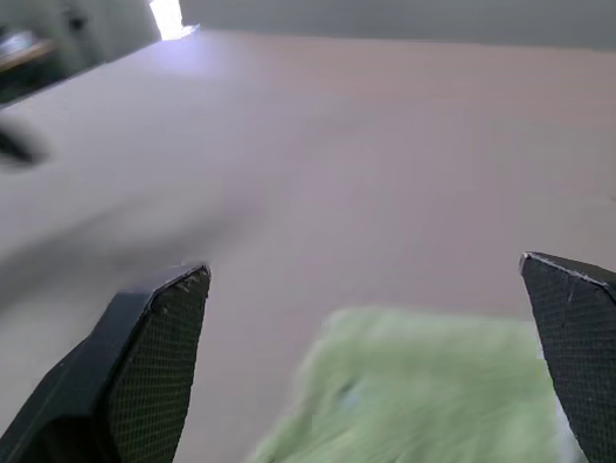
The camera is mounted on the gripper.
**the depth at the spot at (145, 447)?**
0.068 metres

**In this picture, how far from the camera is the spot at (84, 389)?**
0.060 metres

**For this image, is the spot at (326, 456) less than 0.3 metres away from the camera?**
yes

